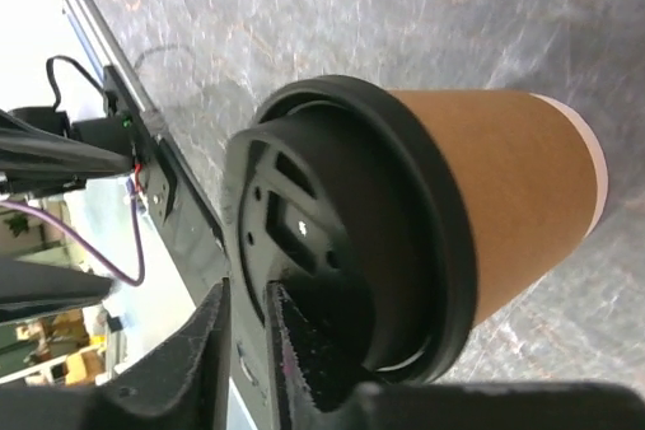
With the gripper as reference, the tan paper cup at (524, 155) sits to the right.
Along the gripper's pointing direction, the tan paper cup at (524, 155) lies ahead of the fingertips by 1.1 cm.
